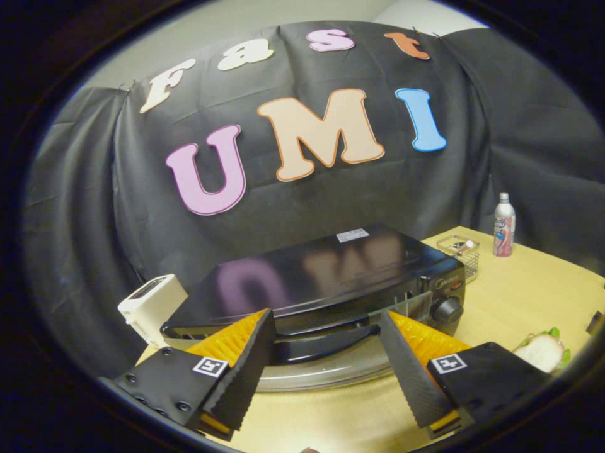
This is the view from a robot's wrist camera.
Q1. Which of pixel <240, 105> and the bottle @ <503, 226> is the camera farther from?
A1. pixel <240, 105>

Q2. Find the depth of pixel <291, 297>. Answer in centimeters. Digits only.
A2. 18.2

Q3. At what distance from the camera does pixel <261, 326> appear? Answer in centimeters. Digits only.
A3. 11.7

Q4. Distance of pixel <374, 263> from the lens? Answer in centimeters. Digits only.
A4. 20.7

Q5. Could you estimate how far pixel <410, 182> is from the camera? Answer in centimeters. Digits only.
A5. 62.4

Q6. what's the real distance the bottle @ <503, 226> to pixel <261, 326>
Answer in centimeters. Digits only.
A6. 57.0

